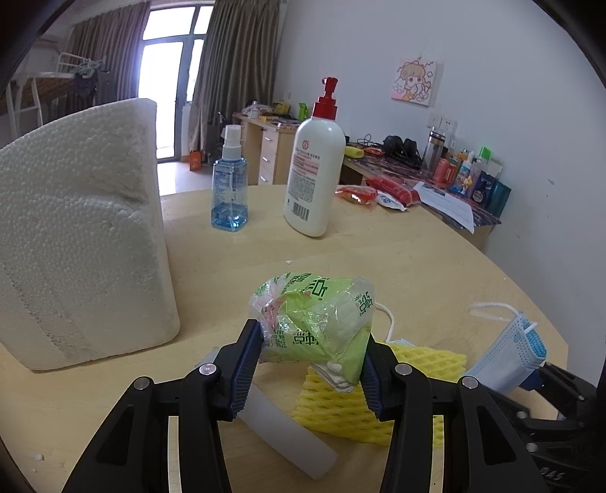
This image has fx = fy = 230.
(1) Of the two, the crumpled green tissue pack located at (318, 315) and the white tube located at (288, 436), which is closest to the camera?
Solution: The crumpled green tissue pack
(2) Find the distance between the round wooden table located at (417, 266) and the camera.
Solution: Around 290 millimetres
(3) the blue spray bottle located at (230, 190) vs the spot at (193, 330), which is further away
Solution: The blue spray bottle located at (230, 190)
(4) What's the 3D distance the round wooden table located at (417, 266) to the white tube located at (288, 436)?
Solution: Around 262 millimetres
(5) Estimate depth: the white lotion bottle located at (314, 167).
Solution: Around 243 millimetres
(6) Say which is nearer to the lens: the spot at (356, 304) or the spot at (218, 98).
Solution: The spot at (356, 304)
